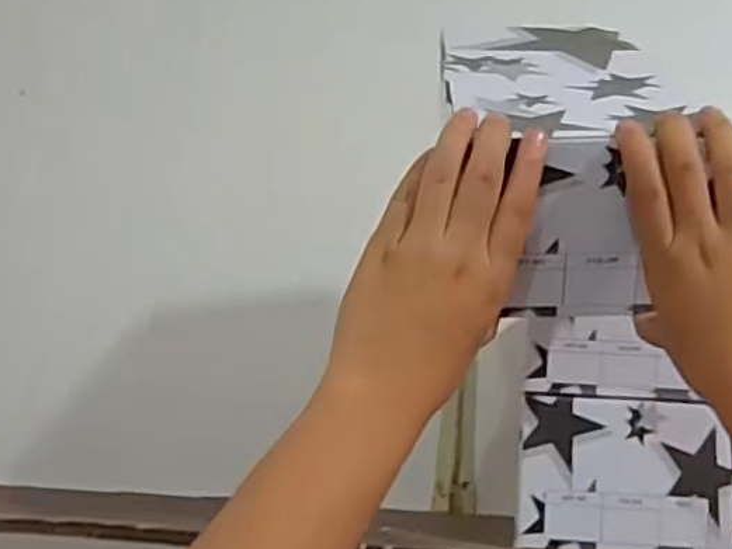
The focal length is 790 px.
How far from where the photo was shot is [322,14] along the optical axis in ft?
4.363

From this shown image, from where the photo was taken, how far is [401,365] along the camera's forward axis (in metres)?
0.348

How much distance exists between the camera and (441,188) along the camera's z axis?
0.359m

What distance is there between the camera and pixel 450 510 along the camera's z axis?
828 mm

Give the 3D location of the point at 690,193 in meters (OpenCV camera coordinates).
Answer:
(0.152, -0.038, 0.351)

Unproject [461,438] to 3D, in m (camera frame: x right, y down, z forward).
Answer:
(0.103, 0.168, 0.842)

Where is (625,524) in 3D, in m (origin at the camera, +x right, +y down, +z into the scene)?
(0.178, 0.168, 0.539)

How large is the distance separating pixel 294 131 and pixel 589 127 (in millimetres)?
1010

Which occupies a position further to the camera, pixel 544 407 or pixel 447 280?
pixel 544 407

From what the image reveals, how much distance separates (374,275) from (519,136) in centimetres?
9.5

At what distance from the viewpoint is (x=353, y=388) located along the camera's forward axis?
1.109ft

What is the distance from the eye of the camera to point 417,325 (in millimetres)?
351

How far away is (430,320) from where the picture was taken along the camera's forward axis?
0.352 meters

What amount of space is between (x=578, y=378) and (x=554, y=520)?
9.5 cm

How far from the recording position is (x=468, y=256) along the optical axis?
358 millimetres

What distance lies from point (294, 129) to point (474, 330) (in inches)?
40.80

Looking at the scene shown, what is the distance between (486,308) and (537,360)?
22.2 cm

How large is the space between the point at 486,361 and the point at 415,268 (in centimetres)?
51.0

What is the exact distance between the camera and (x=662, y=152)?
35.6cm
